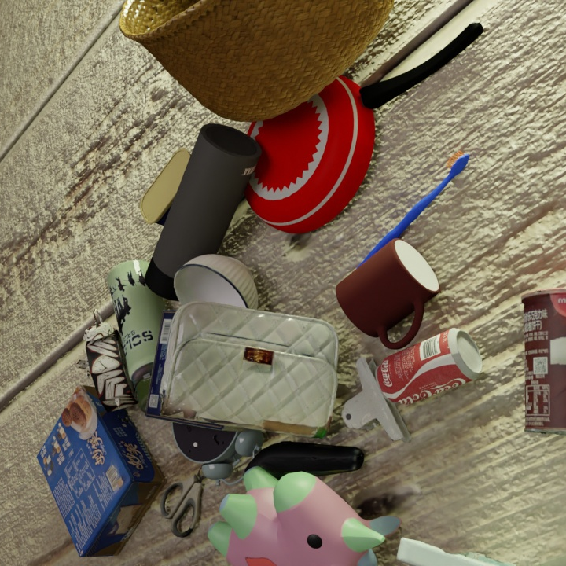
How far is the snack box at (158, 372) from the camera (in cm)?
90.9
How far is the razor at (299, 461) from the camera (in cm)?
82.1
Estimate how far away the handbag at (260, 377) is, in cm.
81.2
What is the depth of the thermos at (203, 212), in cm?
96.9
